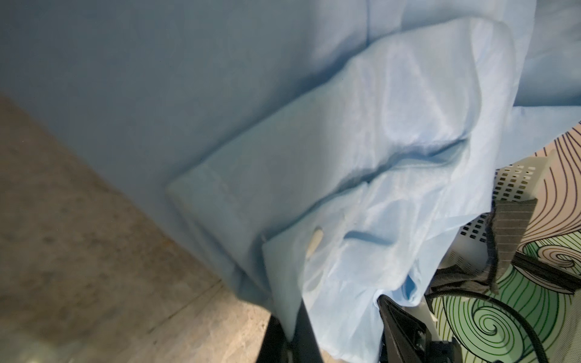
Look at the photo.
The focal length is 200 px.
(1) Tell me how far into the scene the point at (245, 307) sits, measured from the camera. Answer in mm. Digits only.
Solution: 100
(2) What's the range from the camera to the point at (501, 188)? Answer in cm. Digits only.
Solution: 36.9
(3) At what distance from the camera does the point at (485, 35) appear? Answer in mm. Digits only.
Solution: 96
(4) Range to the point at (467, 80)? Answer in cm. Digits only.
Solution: 9.4
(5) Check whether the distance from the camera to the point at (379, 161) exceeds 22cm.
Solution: no
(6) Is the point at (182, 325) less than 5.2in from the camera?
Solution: yes
